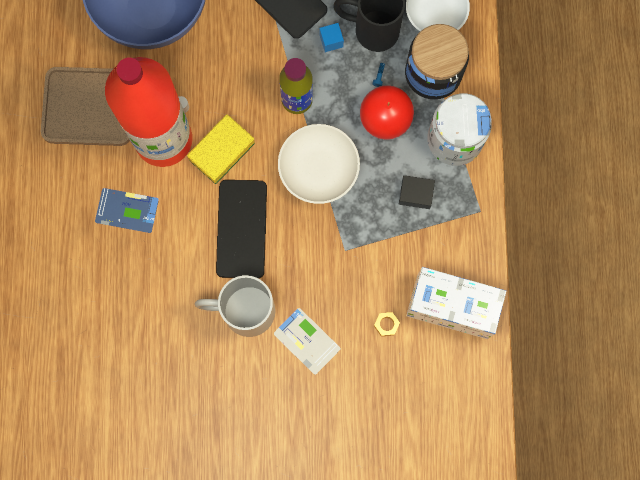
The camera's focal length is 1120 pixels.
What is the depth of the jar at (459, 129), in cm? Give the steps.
Actual size ≈ 8.3 cm
Edge pixels: (433, 116), (485, 142)
Size in the image = √((485 − 433)² + (142 − 116)²) = 58 px
Depth = focal length × actual size / size in the image = 1120 × 8.3 / 58 = 160.3 cm
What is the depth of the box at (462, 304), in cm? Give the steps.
Actual size ≈ 12.3 cm
Edge pixels: (413, 291), (499, 315)
Size in the image = √((499 − 413)² + (315 − 291)²) = 89 px
Depth = focal length × actual size / size in the image = 1120 × 12.3 / 89 = 154.8 cm
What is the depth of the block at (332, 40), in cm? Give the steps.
Actual size ≈ 3.7 cm
Edge pixels: (328, 25), (335, 49)
Size in the image = √((335 − 328)² + (49 − 25)²) = 25 px
Depth = focal length × actual size / size in the image = 1120 × 3.7 / 25 = 165.8 cm
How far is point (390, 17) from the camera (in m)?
1.704
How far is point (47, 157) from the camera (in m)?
1.669
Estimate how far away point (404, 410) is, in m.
1.602
